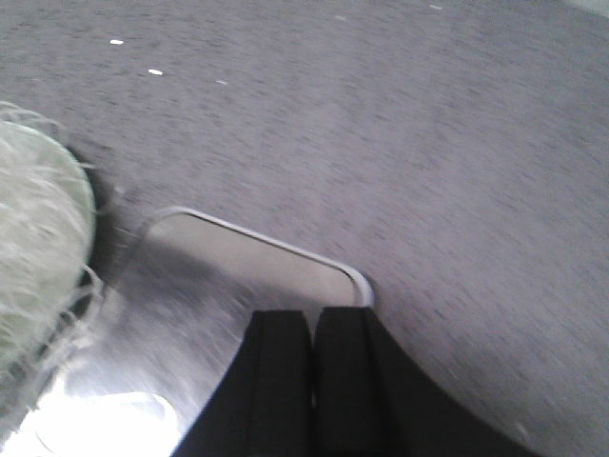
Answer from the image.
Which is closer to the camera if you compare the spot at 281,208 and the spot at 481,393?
Measured from the camera, the closer of the spot at 281,208 and the spot at 481,393 is the spot at 481,393.
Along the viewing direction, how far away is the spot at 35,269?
The camera is separated from the spot at 35,269 by 281mm.
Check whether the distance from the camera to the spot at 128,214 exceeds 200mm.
Yes.
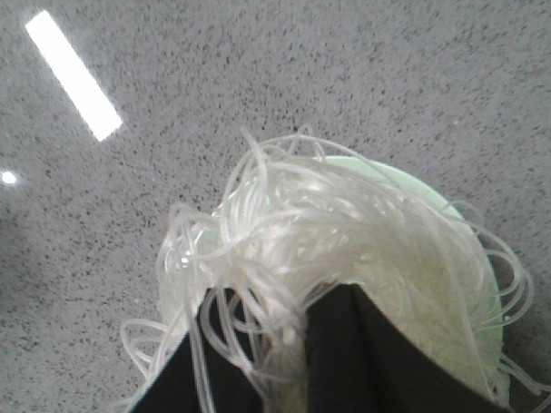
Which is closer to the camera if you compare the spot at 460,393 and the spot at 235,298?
Measured from the camera, the closer of the spot at 460,393 and the spot at 235,298 is the spot at 460,393.
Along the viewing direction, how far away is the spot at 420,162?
The camera is separated from the spot at 420,162 by 289mm.
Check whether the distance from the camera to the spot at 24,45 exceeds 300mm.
Yes.
